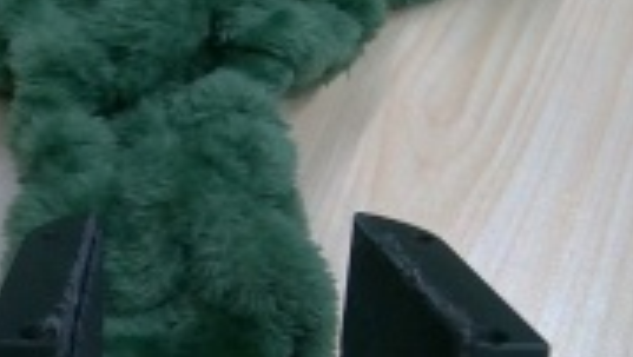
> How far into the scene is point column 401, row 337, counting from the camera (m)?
about 0.089 m
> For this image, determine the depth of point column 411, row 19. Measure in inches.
about 8.9 in
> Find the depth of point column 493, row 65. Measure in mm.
about 225 mm
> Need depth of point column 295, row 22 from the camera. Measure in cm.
about 17.3 cm
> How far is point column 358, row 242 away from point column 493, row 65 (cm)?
about 13.5 cm
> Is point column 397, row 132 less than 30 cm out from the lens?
yes
